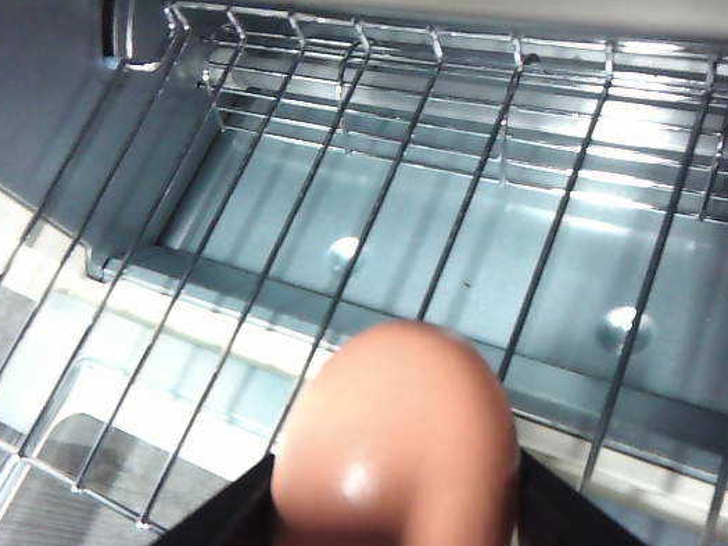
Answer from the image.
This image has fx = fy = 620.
Input: whats the distance to the egg at (395, 478) from the gripper fingers
Round it. Tell me briefly.
Output: The egg at (395, 478) sits 3 centimeters from the gripper's fingertips.
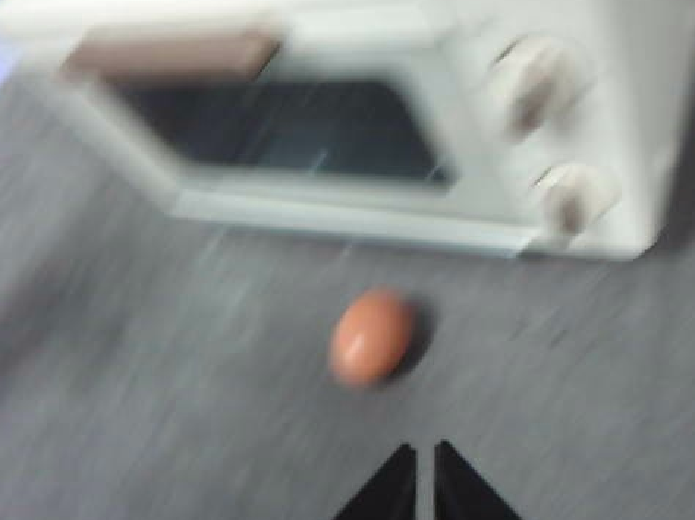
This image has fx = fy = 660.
Input: whats the distance to the egg at (373, 334) from the gripper fingers
Round it. Tell me briefly.
Output: The egg at (373, 334) sits 26 centimeters from the gripper's fingertips.
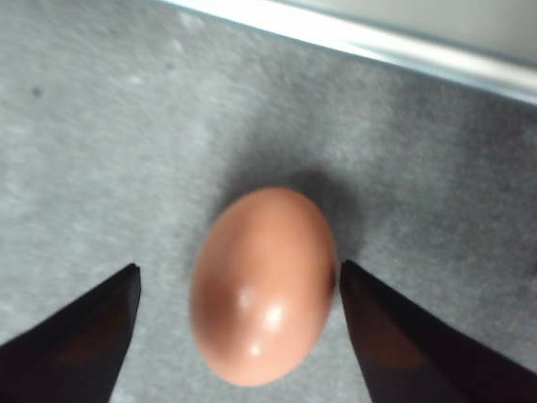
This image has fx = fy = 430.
Input: whats the distance to the egg at (265, 269) from the gripper fingers
Round it. Tell me briefly.
Output: The egg at (265, 269) sits 1 centimeter from the gripper's fingertips.
